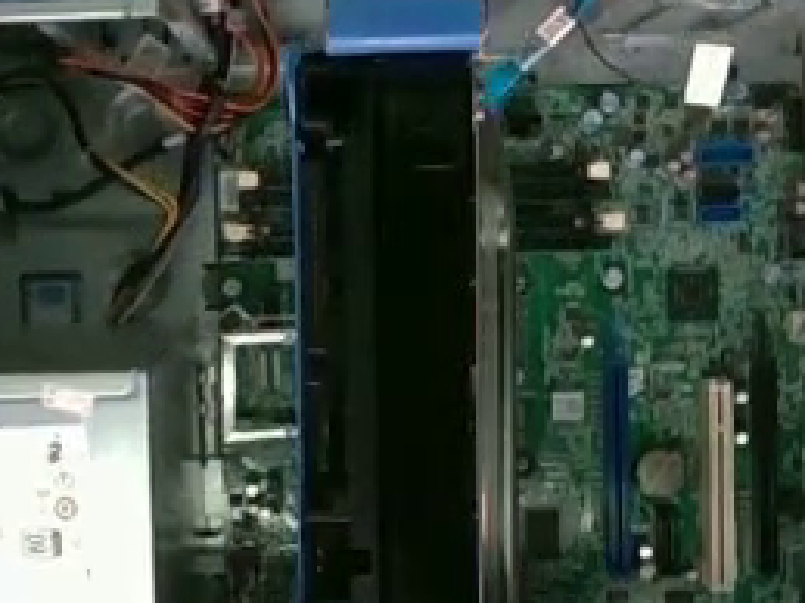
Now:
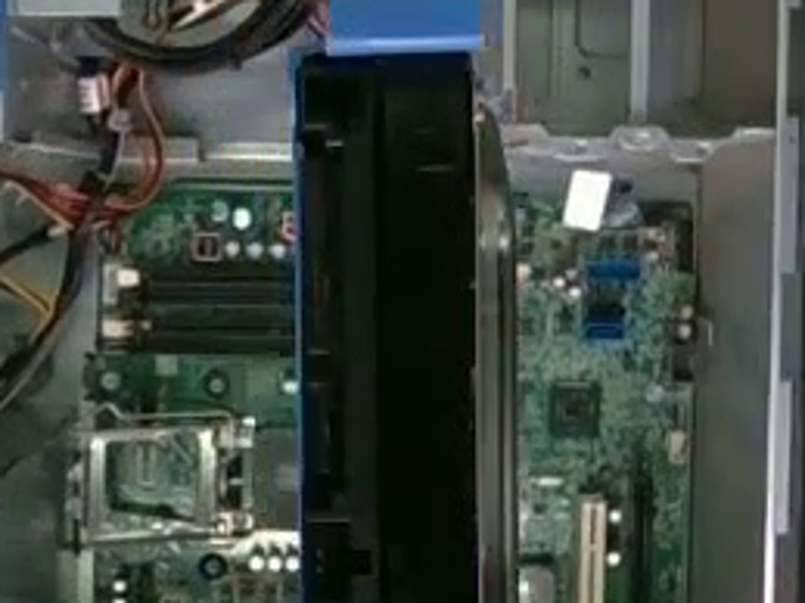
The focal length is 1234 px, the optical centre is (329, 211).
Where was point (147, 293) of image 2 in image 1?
[265, 198]
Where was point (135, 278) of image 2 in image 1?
[255, 180]
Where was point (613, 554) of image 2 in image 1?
[741, 435]
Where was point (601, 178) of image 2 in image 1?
[723, 52]
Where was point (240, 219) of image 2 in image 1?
hidden
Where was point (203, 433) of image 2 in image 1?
hidden
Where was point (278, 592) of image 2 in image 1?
hidden
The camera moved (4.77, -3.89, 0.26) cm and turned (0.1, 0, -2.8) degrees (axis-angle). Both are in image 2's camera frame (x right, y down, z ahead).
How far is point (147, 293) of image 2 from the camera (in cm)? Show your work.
Same point in image 1: (265, 198)
Lens distortion: small
Corrected for the turn = (265, 198) rotated by (-0.1, 0, 2.8) degrees = (266, 197)
Parallax in x = 266 - 147 = 119 px
Pixels from centre = 266 - 329 = -63 px
Depth = (focal length * move right - pixels from centre * move ahead) / parallax = (1234 * 4.77 - (-63) * 0.26) / 119 = (5886.18 - (-16.38)) / 119 = 5902.56 / 119 = 49.6 cm
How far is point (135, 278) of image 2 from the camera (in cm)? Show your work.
Same point in image 1: (255, 180)
Lens distortion: small
Corrected for the turn = (255, 180) rotated by (-0.1, 0, 2.8) degrees = (257, 179)
Parallax in x = 257 - 135 = 122 px
Pixels from centre = 257 - 329 = -72 px
Depth = (focal length * move right - pixels from centre * move ahead) / parallax = (1234 * 4.77 - (-72) * 0.26) / 122 = (5886.18 - (-18.72)) / 122 = 5904.9 / 122 = 48.4 cm
